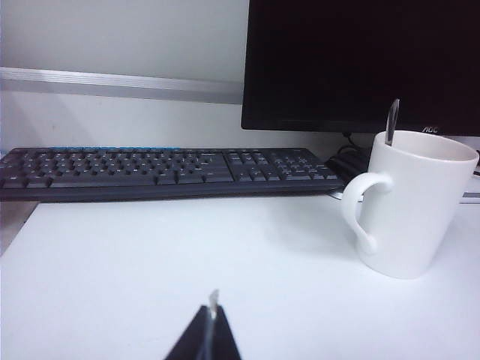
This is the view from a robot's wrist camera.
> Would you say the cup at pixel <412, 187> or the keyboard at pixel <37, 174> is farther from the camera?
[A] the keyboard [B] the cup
A
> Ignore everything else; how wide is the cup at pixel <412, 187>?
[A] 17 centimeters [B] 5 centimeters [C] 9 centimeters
C
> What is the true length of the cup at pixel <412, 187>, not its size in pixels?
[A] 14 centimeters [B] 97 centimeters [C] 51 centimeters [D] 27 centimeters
A
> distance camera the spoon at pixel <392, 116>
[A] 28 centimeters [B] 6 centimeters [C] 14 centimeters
A
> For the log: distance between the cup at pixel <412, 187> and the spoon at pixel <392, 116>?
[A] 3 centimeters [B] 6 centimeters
B
